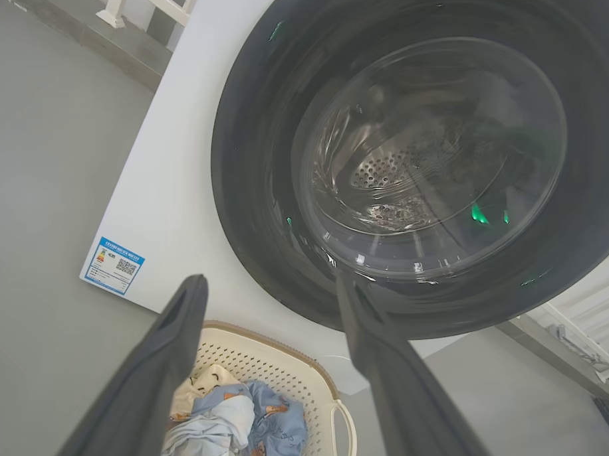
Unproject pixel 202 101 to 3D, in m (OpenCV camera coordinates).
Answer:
(-0.108, -0.135, 0.342)

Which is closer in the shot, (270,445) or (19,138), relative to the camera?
(270,445)

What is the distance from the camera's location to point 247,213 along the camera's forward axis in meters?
0.393

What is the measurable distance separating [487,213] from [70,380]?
0.598 meters

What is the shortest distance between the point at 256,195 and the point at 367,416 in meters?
0.596

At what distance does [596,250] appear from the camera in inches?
15.92

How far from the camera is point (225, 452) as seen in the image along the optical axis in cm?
40.0

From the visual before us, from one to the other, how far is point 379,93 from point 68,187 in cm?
58.6

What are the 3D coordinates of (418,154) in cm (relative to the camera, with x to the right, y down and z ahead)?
(14.4, -9.4, 43.0)

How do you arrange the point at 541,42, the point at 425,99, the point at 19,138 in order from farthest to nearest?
the point at 19,138 > the point at 425,99 > the point at 541,42

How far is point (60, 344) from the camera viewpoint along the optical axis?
43.1 cm

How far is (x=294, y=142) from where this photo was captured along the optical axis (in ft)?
1.221

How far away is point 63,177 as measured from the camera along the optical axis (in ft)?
1.983

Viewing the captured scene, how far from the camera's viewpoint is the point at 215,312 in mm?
535

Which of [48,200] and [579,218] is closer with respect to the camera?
[579,218]

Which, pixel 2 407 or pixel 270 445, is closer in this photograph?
pixel 2 407

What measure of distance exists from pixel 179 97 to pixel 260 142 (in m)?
0.099

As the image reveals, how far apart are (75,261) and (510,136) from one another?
0.646 metres

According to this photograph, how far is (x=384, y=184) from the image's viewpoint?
457 mm

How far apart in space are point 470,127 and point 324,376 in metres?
0.420

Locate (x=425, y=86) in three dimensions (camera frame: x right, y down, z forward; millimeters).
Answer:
(132, -155, 368)

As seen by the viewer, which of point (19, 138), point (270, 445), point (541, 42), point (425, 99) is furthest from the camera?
point (19, 138)

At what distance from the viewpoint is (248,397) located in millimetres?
482
